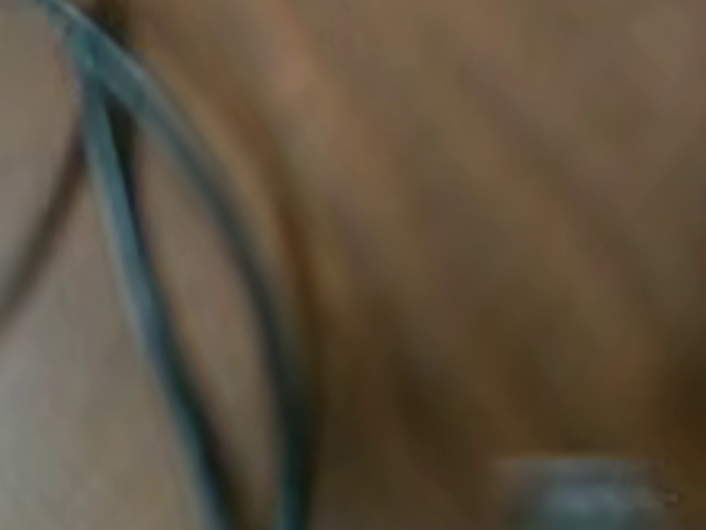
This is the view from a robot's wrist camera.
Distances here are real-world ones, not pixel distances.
What's the as-the-crow-flies distance from pixel 133,518 to pixel 101,432?
1.6 centimeters
Would you say pixel 133,518 sits under 13 centimeters away from the camera?
no
Would pixel 463,220 be more than 10 centimeters from the camera in this shot?
yes
What's the camera's distance to pixel 454,152?
19.5 centimeters
How far is pixel 364,85 away from pixel 91,281?
6.1 centimeters
how far away is pixel 364,85 from the camera in this shot
19.2 centimeters
